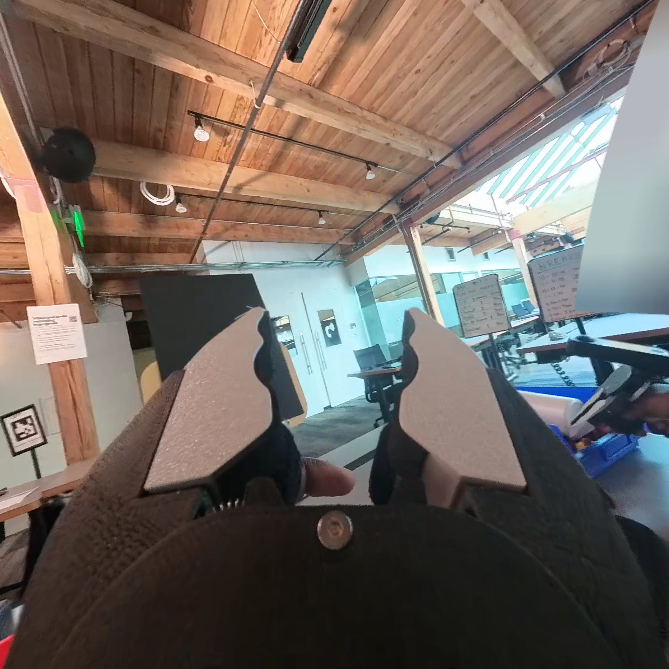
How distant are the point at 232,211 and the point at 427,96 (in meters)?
2.927

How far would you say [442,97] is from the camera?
10.322ft

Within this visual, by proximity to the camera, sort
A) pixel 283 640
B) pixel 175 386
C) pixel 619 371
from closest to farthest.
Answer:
pixel 283 640, pixel 175 386, pixel 619 371

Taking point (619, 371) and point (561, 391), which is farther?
point (561, 391)

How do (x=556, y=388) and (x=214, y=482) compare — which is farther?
(x=556, y=388)

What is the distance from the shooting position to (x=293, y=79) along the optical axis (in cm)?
253.1

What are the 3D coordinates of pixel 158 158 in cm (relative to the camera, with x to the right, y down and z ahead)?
(-177.7, -178.7, 292.7)

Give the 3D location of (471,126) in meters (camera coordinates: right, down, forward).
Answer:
(1.816, -2.748, 3.753)

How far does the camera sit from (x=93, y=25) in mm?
1679

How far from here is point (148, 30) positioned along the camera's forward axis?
1.862 metres

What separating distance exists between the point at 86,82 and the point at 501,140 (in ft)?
14.837

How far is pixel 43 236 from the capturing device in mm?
2281

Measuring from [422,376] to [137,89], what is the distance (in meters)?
3.393

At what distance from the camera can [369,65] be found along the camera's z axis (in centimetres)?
258.4

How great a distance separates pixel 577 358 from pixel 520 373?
2.538 ft

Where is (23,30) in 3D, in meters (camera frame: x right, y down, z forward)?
(-1.951, -1.917, 1.819)

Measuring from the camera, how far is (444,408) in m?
0.077

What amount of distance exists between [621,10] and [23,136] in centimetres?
482.1

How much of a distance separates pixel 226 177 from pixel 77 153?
3.740 feet

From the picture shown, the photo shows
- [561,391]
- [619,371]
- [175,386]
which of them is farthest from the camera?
[561,391]

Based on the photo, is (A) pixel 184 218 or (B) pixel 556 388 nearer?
(B) pixel 556 388

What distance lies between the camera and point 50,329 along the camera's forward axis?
220.5 cm

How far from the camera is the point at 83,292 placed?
453.8 centimetres
